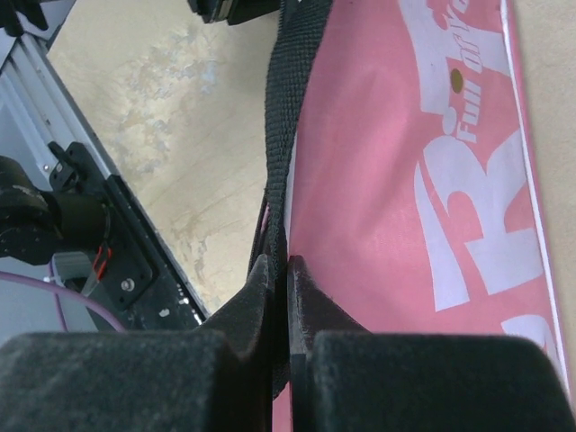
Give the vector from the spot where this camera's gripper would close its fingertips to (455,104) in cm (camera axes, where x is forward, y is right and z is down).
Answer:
(9.7, 10.8, -8.8)

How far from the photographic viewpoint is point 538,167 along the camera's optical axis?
0.25m

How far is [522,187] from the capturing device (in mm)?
248

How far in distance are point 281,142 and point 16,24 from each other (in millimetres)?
194

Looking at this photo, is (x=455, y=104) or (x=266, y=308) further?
(x=455, y=104)

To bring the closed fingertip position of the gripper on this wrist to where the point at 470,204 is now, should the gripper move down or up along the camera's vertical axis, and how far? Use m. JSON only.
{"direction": "up", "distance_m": 0.025}

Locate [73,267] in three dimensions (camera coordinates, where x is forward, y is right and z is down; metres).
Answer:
(0.440, -0.244, 0.059)

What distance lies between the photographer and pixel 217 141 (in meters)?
0.37

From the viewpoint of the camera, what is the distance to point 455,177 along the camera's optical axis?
247mm

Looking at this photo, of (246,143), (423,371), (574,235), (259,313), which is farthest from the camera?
(246,143)

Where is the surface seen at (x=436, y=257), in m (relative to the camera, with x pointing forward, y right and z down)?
(0.240, 0.092, 0.026)

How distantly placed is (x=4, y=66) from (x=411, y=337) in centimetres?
67.9

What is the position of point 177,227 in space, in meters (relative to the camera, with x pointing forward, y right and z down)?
(0.392, -0.111, 0.011)

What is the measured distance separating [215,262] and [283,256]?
0.834ft

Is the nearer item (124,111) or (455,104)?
(455,104)

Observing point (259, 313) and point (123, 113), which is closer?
point (259, 313)

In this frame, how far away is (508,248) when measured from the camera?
24.6cm

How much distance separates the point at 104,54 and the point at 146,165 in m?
0.15

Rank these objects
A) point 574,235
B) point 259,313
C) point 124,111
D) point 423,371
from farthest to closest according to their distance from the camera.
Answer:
point 124,111 > point 574,235 > point 259,313 > point 423,371

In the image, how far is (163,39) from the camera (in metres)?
0.40

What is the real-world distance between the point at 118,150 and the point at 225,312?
1.305 ft

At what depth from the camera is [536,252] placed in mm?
246

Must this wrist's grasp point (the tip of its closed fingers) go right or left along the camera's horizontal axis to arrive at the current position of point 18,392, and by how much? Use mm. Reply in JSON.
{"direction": "left", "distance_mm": 19}

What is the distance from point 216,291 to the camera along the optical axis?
368mm

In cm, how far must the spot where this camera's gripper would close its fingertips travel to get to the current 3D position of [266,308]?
5.6

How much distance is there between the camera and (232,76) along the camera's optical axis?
1.187 ft

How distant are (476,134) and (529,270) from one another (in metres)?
0.09
